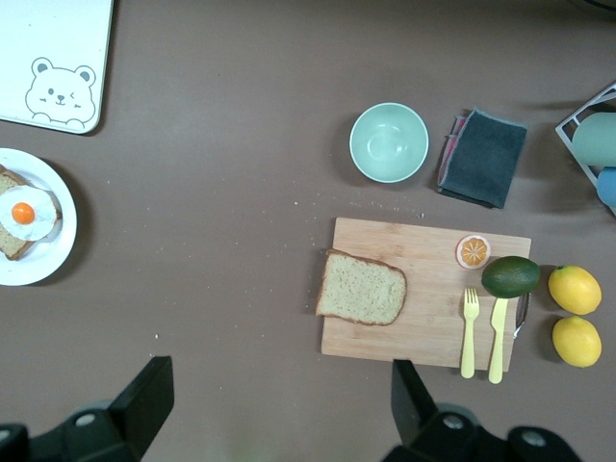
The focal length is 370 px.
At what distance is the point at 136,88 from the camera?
61.0 cm

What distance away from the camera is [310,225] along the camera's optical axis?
2.075 ft

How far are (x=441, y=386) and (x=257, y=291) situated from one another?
0.368 meters

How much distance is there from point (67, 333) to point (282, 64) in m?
0.599

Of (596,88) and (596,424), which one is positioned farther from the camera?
(596,424)

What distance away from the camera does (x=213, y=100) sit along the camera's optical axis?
61.1 cm

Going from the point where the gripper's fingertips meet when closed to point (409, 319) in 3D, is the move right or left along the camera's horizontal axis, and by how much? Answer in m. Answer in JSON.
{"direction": "right", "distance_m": 0.180}

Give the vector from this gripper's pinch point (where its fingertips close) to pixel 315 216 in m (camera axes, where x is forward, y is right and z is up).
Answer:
(0.467, 0.019, 0.088)

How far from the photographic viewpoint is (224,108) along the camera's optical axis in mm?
612

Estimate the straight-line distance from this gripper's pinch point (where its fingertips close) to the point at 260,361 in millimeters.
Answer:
529

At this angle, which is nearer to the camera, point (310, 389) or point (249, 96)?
point (249, 96)

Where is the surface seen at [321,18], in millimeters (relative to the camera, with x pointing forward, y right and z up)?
(595, 19, 344)

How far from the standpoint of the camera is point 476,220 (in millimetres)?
626

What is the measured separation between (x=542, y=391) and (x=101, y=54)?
0.947m

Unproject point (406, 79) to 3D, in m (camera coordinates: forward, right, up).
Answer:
(0.603, 0.157, 0.249)

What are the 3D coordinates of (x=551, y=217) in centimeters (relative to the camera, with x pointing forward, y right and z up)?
(62.3, 40.6, 2.6)

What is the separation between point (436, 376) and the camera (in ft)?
2.154

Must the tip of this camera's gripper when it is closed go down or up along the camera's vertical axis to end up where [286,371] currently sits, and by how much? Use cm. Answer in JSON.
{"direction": "down", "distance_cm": 18.6}

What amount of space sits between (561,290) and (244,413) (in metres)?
0.581

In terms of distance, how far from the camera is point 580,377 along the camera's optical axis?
2.142 ft

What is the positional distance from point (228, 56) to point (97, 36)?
8.40 inches

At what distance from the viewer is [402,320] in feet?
2.084

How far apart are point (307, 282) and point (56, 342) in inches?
18.21

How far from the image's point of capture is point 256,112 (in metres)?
0.612
